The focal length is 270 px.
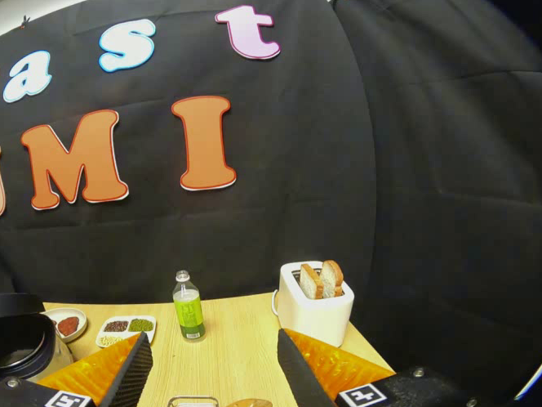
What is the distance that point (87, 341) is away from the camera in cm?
43.5

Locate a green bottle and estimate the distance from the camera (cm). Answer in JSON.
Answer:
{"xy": [188, 310], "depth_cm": 47.0}

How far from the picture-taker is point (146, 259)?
2.293 ft

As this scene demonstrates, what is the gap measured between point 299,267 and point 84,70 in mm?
873

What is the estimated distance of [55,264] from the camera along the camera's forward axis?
0.624 meters

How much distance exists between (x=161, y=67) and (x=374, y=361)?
3.164 feet

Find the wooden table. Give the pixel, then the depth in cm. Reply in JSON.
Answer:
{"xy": [239, 360], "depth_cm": 43.0}

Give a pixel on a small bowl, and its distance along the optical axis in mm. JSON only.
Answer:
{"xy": [68, 323], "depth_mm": 480}

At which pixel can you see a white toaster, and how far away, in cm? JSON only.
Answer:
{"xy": [313, 308], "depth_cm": 40.8}

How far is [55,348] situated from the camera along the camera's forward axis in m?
0.260

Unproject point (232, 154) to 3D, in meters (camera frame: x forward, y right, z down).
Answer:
(0.706, -0.103, -0.156)

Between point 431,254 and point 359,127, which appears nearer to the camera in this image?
point 431,254

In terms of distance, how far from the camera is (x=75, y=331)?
439 mm

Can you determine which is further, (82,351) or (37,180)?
(37,180)

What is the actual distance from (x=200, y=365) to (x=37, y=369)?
31.0cm

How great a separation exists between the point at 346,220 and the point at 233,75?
60.3 centimetres

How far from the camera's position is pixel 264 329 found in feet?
1.762

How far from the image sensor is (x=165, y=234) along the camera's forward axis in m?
0.700

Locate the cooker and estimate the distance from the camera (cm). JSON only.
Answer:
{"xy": [10, 347], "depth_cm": 26.2}

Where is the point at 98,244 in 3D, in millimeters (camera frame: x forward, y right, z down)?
(655, -516, 139)

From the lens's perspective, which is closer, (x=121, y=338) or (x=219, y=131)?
(x=121, y=338)

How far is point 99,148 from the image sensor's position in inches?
23.98
